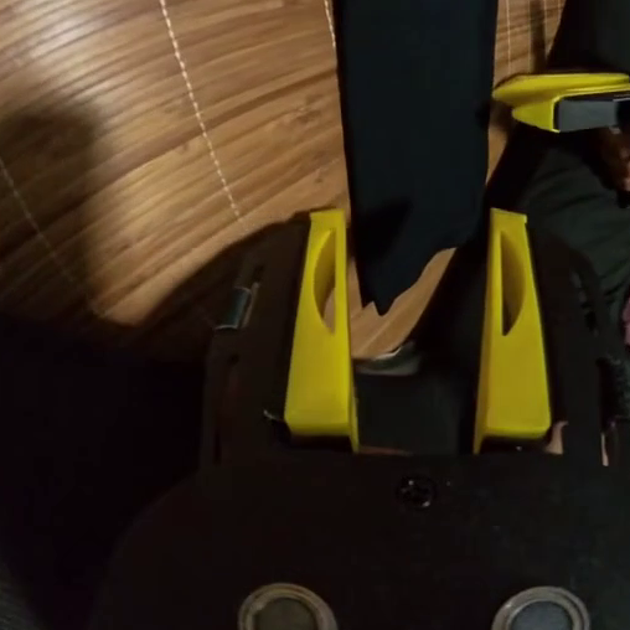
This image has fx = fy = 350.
| shallower of the spot at pixel (579,516) and the spot at pixel (422,303) | spot at pixel (579,516) |
| the spot at pixel (295,46) depth (cm) | 12.4 |
| proximity winner the spot at pixel (200,39) vs the spot at pixel (558,53) | spot at pixel (200,39) |
